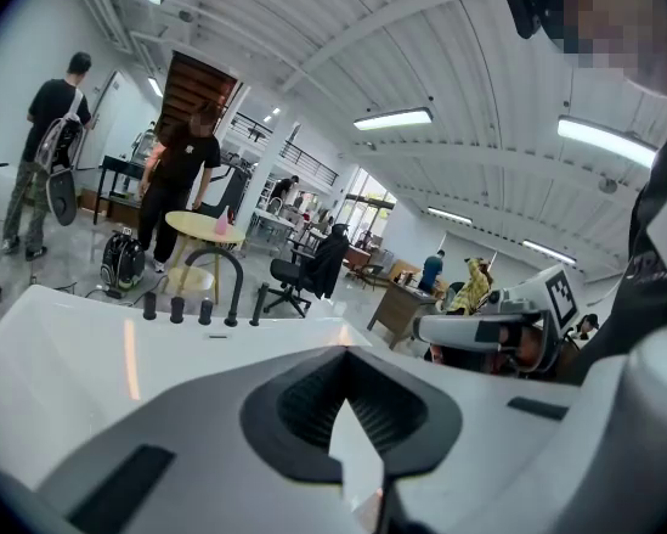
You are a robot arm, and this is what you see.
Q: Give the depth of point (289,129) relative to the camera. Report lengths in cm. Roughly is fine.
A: About 253 cm.
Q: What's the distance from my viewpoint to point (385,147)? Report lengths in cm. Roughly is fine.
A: About 278 cm.
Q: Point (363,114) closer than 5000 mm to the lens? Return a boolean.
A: True
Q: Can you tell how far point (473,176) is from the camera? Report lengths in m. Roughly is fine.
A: About 2.37 m.
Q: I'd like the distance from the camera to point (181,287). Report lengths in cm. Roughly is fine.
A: About 104 cm.
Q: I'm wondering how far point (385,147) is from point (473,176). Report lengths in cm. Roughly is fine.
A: About 158 cm.
